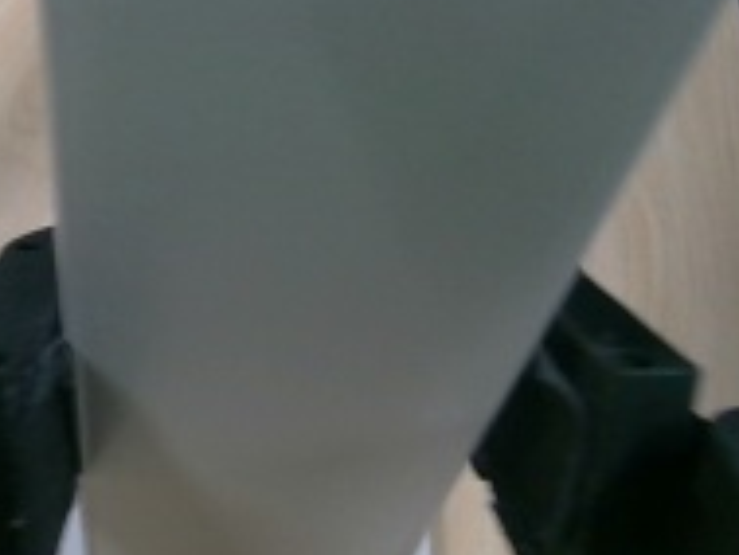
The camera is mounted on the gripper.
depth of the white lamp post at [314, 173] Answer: 6.2 centimeters
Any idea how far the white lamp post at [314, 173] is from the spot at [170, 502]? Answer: 4.7 centimeters
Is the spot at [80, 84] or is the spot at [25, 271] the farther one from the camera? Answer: the spot at [25, 271]
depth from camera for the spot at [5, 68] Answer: 29.4 centimeters
